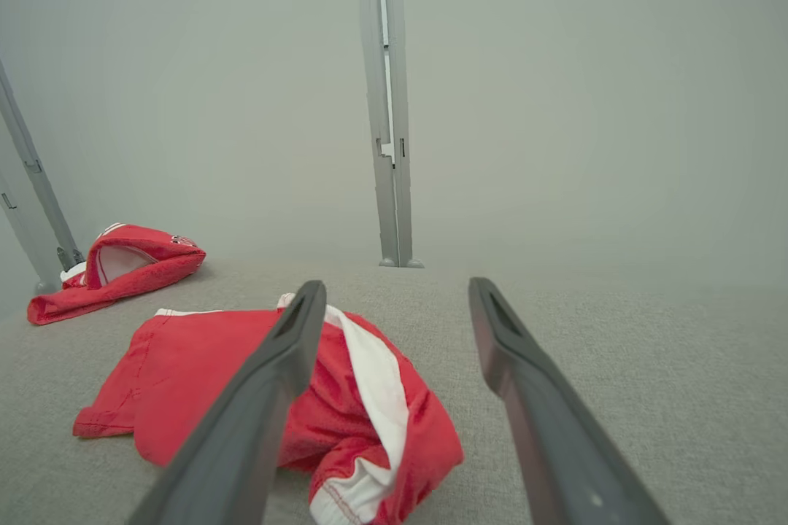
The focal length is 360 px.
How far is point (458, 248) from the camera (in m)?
0.780
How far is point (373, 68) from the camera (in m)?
0.669
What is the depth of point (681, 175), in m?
0.607
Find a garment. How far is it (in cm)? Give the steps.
Location: (140, 257)
Endpoints: (99, 236), (121, 298)
Size in pixels = sqrt((121 - 99)**2 + (298 - 236)**2) = 66 px
Actual size ~ 8.2 cm
Depth = focal length * actual size / size in pixels = 360 * 8.2 / 66 = 44.7 cm
